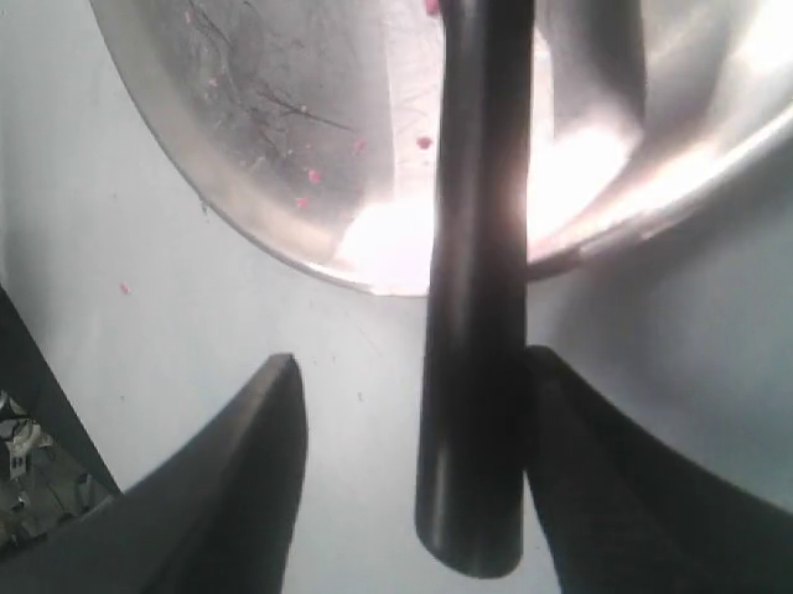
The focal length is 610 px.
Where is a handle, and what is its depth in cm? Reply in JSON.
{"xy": [477, 371], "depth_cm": 10.2}
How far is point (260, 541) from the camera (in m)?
0.075
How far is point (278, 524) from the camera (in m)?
0.086
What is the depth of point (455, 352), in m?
0.103
